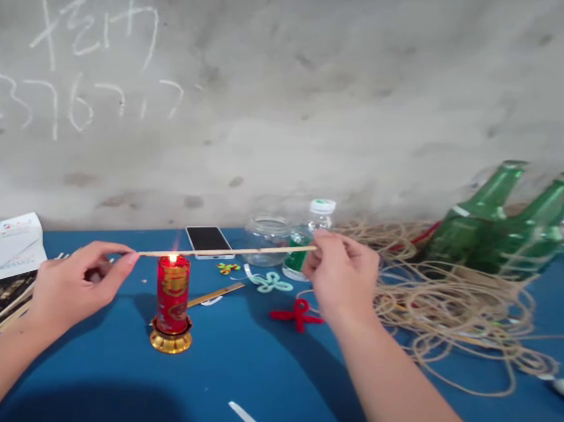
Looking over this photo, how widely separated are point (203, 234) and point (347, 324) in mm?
449

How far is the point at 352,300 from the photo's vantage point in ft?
1.10

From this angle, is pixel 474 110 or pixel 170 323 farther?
pixel 474 110

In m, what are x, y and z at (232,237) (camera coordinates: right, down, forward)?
(-0.105, 0.078, 0.709)

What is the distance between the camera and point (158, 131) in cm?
62.5

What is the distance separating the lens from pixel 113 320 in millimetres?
374

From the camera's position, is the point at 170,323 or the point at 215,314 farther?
the point at 215,314

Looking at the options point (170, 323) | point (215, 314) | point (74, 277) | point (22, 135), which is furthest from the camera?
point (22, 135)

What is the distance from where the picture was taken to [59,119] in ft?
1.74

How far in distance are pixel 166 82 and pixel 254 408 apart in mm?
681

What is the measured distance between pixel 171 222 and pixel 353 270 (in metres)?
0.53

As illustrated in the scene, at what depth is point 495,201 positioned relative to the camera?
61.5 centimetres

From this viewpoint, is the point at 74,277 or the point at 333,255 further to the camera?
the point at 333,255

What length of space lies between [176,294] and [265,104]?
550mm

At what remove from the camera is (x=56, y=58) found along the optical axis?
0.48m

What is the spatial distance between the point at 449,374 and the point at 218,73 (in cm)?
69.4

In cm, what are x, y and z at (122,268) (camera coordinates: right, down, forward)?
(-15.0, 7.5, 27.4)

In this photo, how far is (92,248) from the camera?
0.25 metres

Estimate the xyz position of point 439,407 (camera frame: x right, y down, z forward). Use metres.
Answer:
(0.122, 0.216, 0.310)

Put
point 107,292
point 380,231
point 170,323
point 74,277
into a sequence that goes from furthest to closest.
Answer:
point 380,231 → point 170,323 → point 107,292 → point 74,277

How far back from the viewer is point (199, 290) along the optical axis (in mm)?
504

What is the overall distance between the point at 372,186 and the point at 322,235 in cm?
56.0

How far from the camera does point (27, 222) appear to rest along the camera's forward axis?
0.58 metres
